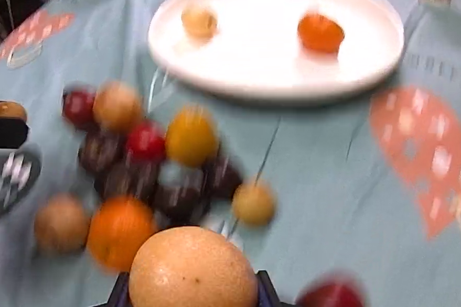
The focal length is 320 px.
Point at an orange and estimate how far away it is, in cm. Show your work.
Position in the image: (122, 223)
Edges: (98, 262), (139, 201)
Size in pixels = √((139 - 98)² + (262 - 201)²) = 73 px
Actual size ≈ 4.5 cm
Distance from the camera = focal length · actual size / size in pixels = 320 · 4.5 / 73 = 19.7 cm
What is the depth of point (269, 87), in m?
0.212
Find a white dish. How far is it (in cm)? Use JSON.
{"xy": [253, 56], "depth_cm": 27.9}
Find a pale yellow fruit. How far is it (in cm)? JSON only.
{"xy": [192, 283], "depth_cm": 9.4}
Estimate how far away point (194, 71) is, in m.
0.237
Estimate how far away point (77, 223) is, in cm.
20.7
